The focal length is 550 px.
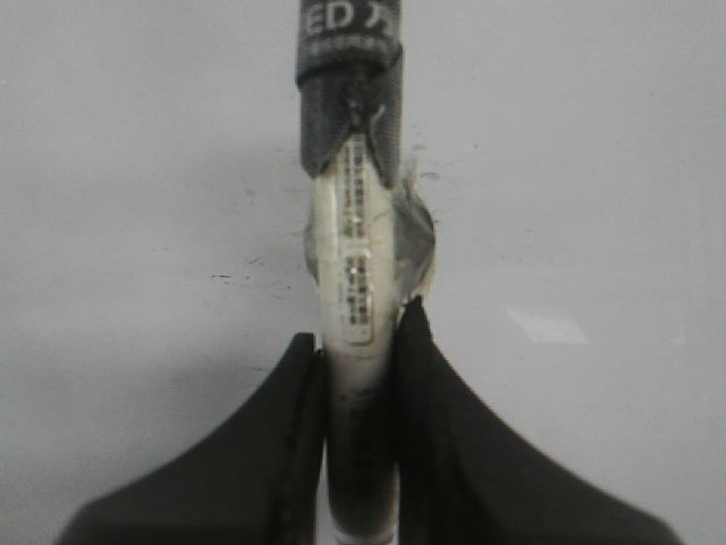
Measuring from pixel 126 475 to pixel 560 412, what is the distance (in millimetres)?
200

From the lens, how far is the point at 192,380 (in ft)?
0.79

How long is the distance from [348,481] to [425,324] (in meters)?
0.04

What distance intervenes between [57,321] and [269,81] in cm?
14.0

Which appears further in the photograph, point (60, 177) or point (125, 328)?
point (125, 328)

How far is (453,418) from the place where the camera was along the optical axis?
0.276 ft

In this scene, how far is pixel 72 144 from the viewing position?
0.673 ft

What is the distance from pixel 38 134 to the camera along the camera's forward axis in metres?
0.20

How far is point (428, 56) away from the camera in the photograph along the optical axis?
7.17 inches

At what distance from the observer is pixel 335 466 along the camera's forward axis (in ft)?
0.37

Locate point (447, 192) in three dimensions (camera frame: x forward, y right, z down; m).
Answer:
(0.201, 0.030, -0.020)

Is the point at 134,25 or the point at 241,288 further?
the point at 241,288

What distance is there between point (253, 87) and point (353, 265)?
0.368 ft

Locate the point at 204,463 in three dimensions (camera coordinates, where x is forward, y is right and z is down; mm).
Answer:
(69, -20, 27)

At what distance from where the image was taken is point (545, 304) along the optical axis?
216 millimetres

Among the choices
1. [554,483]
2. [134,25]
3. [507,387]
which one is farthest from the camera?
[507,387]

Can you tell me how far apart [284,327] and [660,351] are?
5.90 inches

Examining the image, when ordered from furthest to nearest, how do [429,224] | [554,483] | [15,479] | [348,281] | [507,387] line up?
[15,479]
[507,387]
[429,224]
[348,281]
[554,483]

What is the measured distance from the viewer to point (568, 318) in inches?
8.55

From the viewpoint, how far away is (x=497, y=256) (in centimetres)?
21.0

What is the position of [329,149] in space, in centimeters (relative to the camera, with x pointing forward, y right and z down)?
(9.7, -0.6, -1.7)

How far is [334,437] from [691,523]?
0.746 feet

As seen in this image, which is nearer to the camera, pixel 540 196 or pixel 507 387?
pixel 540 196
